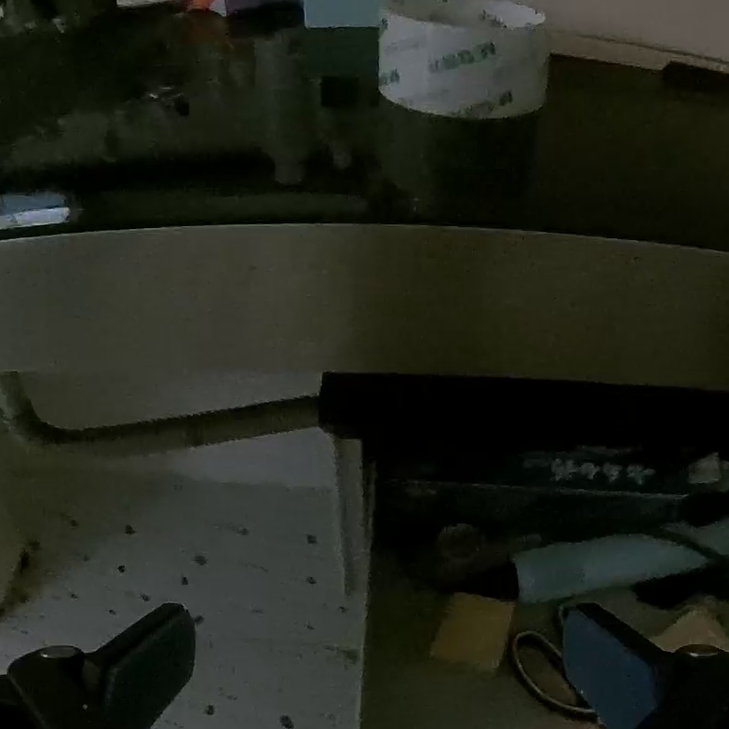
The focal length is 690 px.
* **tan block position in the image:** (472, 632)
* **tape roll position in the image:** (463, 55)
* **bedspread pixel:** not in the image
* **counter position in the image:** (290, 288)
